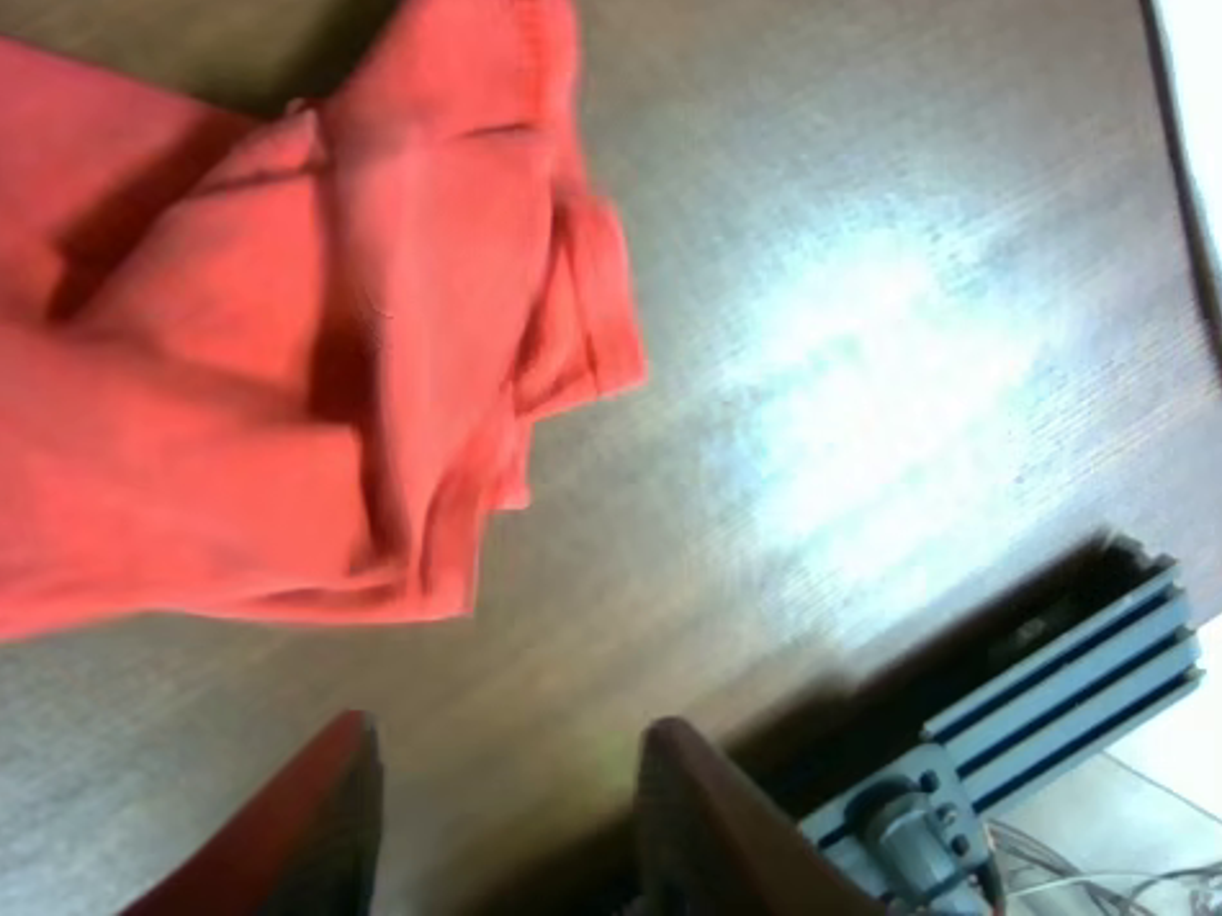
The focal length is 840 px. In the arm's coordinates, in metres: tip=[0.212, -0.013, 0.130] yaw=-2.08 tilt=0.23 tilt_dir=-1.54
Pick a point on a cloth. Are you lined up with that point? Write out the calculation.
Cloth: at (140, 348)
Spot straight below the gripper: (415, 443)
Error right in the image ~ -0.061 m
Error up in the image ~ 0.025 m
Image right, in the arm's axes = (cos(yaw), sin(yaw)) = (cos(-2.08), sin(-2.08)) = (-0.487, -0.873)
Image up, in the arm's axes = (-sin(yaw), cos(yaw)) = (0.873, -0.487)
Move = error right * image right + error up * image up = -0.061 * (-0.487, -0.873) + 0.025 * (0.873, -0.487) = (0.052, 0.041) m
Target = tip + move = (0.212, -0.013) + (0.052, 0.041) = (0.264, 0.028) m
Length of the move = sqrt(0.052**2 + 0.041**2) = 0.066 m
Lined up (within 0.02 m)? 0.066 >= 0.02, so no
